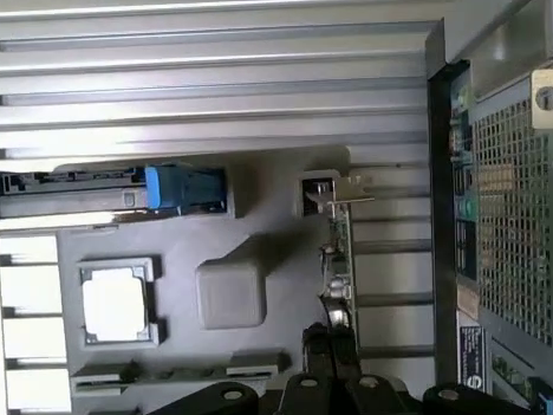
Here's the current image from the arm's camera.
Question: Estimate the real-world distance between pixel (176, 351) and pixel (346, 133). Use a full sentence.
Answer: The distance of pixel (176, 351) from pixel (346, 133) is about 20.1 cm.

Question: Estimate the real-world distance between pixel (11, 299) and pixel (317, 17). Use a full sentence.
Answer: The distance of pixel (11, 299) from pixel (317, 17) is about 31.0 cm.

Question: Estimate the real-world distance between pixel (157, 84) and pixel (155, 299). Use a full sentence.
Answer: The distance of pixel (157, 84) from pixel (155, 299) is about 15.7 cm.

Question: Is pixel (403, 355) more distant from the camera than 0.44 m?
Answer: No

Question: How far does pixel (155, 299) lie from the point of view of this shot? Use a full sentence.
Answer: From the lens, pixel (155, 299) is about 33.7 cm away.

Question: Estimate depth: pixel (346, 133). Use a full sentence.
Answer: From the lens, pixel (346, 133) is about 33.9 cm away.

